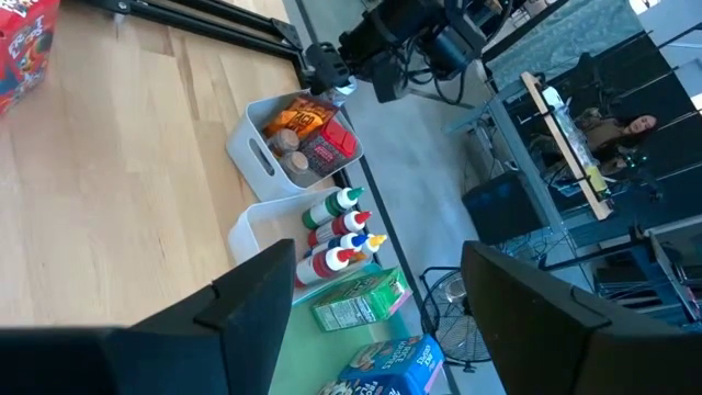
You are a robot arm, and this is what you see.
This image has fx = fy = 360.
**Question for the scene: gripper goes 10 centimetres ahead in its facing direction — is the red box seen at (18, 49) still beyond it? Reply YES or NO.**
YES

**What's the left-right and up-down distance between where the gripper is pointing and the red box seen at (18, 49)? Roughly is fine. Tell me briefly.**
Go 29 centimetres to the left and 7 centimetres up.

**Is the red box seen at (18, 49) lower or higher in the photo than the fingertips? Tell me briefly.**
The red box seen at (18, 49) is higher in the photo.

